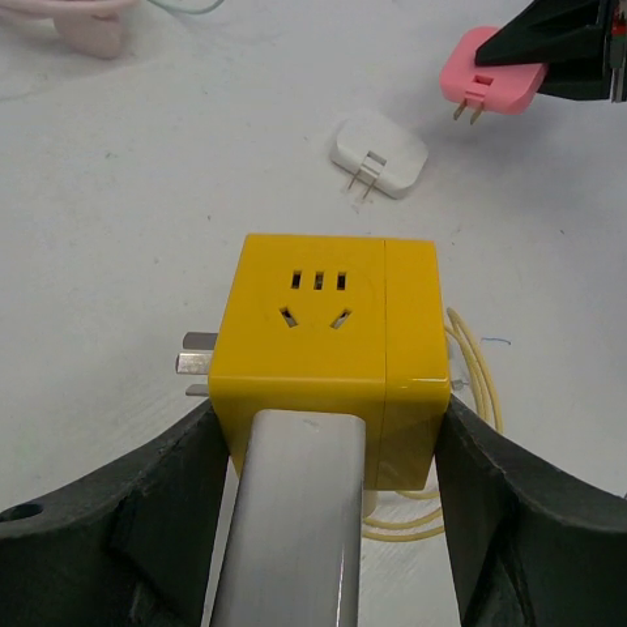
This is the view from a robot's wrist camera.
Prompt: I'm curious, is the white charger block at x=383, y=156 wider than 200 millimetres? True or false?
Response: False

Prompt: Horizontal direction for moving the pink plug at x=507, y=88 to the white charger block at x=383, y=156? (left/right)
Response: left

